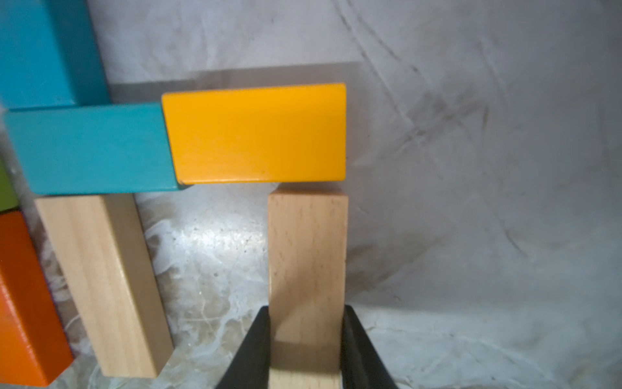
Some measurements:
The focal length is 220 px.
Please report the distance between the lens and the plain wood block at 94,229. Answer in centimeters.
8.8 cm
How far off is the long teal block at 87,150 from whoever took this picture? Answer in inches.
3.1 in
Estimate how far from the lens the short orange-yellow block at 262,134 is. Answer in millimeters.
73 mm
